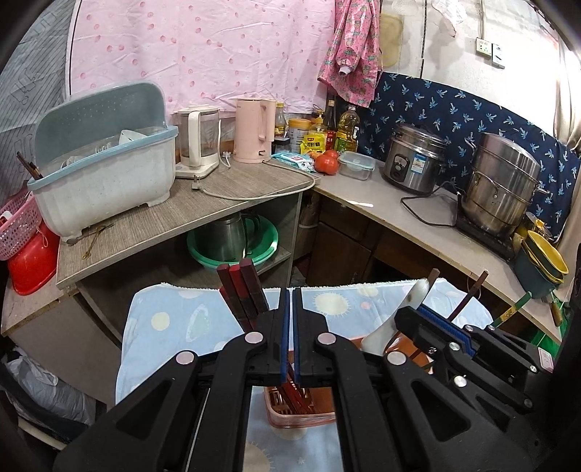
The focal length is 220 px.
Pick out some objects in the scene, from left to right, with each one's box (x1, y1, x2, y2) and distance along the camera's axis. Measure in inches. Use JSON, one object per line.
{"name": "glass electric kettle", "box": [176, 105, 220, 179], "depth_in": 22.1}
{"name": "green plastic basin", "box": [187, 216, 279, 270], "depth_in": 31.7}
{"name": "pink electric kettle", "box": [233, 98, 276, 163], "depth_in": 28.7}
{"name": "red tomato", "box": [314, 152, 339, 175], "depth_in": 32.3}
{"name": "cooking oil bottle", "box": [334, 105, 360, 152], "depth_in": 36.4}
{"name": "clear plastic food container", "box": [338, 151, 375, 180], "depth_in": 31.7}
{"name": "silver rice cooker", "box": [382, 124, 446, 195], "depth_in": 28.2}

